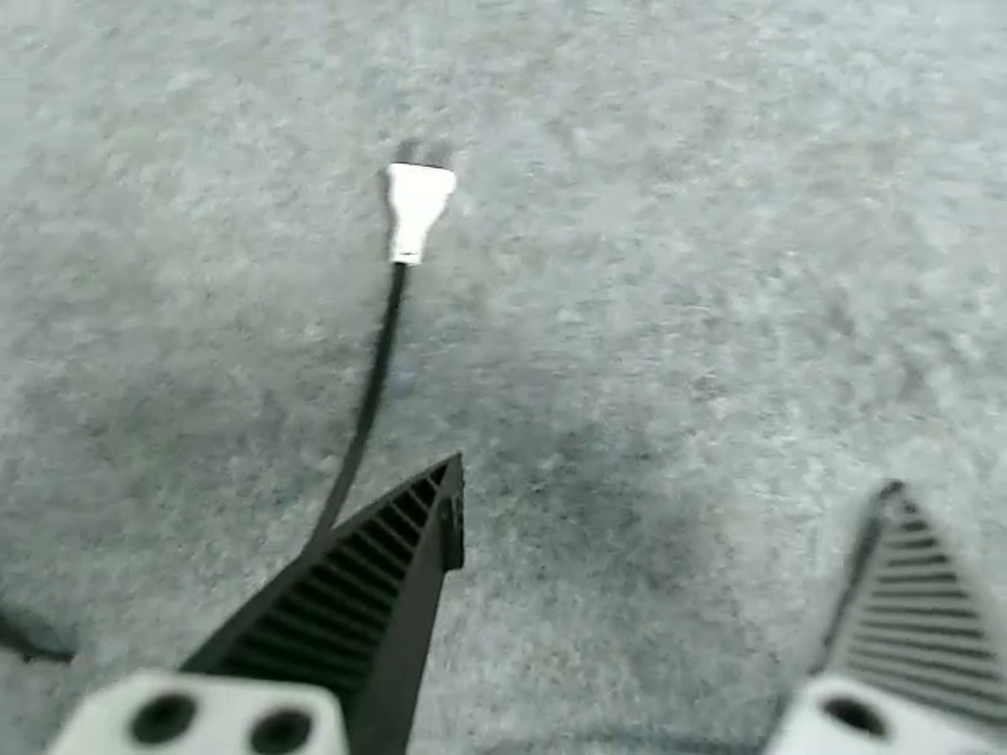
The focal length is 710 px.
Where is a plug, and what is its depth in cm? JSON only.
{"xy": [417, 209], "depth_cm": 27.8}
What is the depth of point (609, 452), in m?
0.251
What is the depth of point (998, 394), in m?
0.248
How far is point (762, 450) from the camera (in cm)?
24.8
